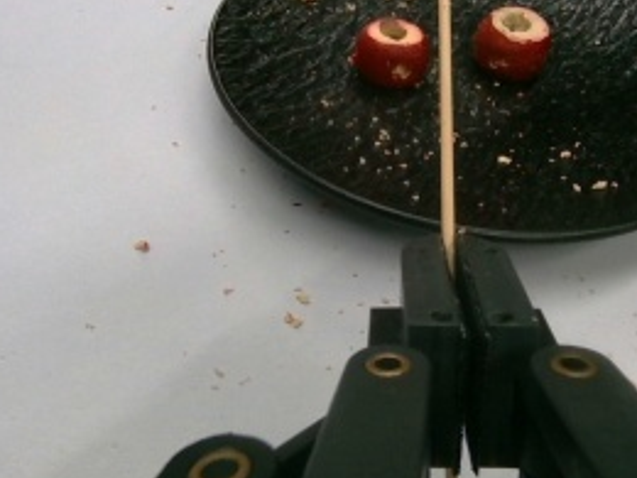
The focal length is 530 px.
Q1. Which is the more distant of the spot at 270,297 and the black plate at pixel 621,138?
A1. the black plate at pixel 621,138

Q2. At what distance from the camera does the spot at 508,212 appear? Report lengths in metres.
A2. 0.16 m

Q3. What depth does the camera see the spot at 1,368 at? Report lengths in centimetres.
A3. 15 cm

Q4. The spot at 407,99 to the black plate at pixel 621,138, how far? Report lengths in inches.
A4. 3 in

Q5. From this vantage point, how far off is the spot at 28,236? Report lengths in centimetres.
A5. 18 cm

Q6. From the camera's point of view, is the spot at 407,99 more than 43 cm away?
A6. no

